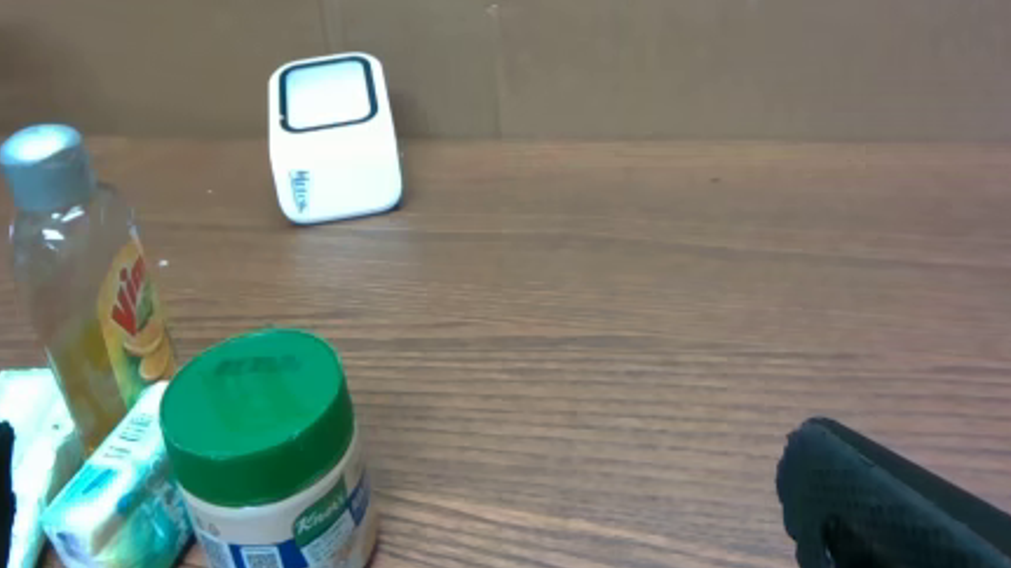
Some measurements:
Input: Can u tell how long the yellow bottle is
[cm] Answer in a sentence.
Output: That's around 12.5 cm.
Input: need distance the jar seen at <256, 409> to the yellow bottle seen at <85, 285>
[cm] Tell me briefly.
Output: Roughly 9.9 cm in a straight line.
